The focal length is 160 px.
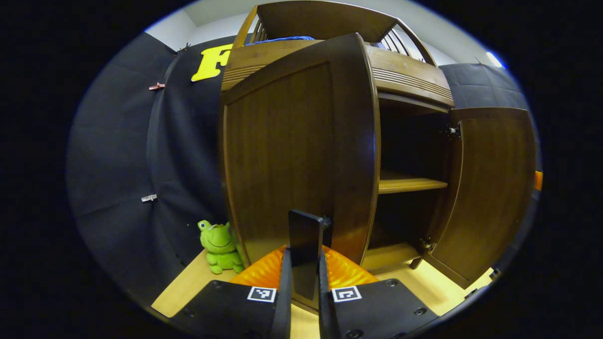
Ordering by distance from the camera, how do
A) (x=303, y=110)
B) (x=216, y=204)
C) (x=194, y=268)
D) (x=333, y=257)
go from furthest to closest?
(x=216, y=204), (x=194, y=268), (x=303, y=110), (x=333, y=257)

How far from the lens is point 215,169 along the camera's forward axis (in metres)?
0.74

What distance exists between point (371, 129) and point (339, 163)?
0.04m

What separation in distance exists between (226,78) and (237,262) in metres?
0.62

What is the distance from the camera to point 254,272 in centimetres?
8.4

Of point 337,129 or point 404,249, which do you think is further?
point 404,249

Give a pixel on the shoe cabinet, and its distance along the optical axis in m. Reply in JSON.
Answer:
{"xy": [407, 77], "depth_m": 0.252}

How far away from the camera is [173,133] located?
64.5 centimetres

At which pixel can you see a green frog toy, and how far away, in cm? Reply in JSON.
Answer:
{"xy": [219, 245], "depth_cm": 41.9}

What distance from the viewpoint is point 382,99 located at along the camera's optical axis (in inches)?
11.39

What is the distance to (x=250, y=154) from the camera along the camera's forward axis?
9.36 inches

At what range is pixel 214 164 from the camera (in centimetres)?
73.0

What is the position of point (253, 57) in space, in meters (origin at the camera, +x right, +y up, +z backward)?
(-0.106, 0.278, -0.255)

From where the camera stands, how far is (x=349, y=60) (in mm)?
108

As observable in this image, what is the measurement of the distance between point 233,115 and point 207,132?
0.56 meters

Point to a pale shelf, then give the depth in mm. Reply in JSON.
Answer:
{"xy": [407, 182], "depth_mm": 341}

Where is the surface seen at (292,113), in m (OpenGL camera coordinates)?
(-0.010, 0.069, -0.165)

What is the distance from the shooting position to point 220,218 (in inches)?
31.36

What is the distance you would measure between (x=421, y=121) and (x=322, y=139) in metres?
0.48

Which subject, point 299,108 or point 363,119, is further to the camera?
point 299,108

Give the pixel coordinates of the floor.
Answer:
(183, 284)
